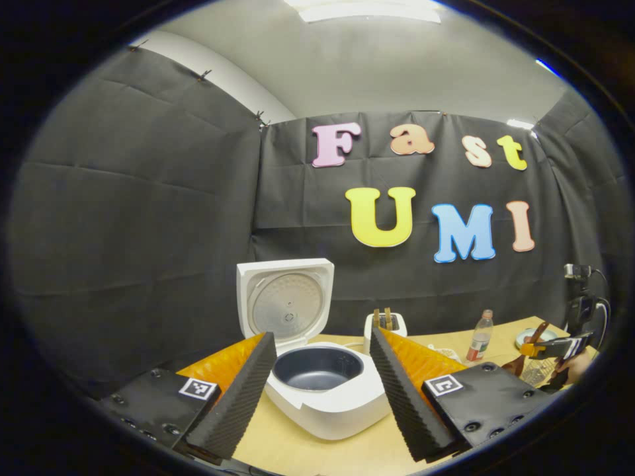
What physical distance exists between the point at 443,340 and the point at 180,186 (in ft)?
4.40

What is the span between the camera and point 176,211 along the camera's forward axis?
716mm

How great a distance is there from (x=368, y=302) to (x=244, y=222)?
80.4 cm

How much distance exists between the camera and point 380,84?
1.90 meters

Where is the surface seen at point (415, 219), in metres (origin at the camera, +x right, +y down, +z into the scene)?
(0.474, -0.102, 0.949)

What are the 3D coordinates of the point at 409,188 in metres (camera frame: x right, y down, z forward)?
(0.455, -0.285, 0.958)

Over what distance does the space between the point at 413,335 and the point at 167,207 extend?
4.200 feet

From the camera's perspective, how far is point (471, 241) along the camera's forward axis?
2.793 ft

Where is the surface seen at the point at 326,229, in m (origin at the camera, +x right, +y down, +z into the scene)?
(0.044, -0.047, 1.054)

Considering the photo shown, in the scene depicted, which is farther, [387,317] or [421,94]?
[421,94]

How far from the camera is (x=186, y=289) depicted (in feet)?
2.40

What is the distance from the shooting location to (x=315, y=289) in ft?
1.76

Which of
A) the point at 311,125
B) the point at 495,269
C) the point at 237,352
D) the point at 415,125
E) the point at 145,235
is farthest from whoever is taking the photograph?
the point at 311,125

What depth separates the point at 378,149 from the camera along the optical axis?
3.427 ft

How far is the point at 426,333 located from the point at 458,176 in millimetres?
940

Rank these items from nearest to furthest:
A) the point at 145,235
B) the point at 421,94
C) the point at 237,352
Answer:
the point at 237,352
the point at 145,235
the point at 421,94

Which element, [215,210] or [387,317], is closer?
[387,317]

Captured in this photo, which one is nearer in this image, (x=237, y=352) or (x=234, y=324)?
(x=237, y=352)

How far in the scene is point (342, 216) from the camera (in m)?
1.04

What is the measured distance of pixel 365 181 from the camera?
1039mm

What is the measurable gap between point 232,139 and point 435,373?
1.32 metres

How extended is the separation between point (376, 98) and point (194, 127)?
248.9cm

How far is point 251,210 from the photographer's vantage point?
1171 millimetres
